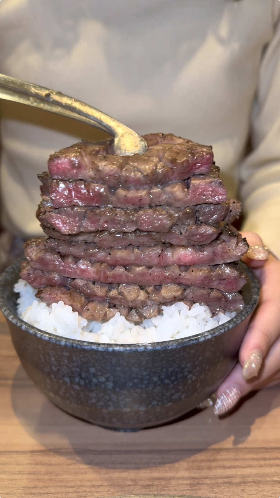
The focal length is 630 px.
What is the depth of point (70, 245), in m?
0.329
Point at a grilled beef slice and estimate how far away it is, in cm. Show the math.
Position in the image: (113, 289)
Edge pixels: (22, 277), (240, 301)
Size in pixels = √((240 - 22)² + (301 - 277)²) = 219 px
True size ≈ 11.5 cm
Distance = focal length · true size / size in pixels = 630 · 11.5 / 219 = 33.1 cm
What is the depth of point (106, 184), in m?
0.312
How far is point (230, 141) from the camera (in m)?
0.487
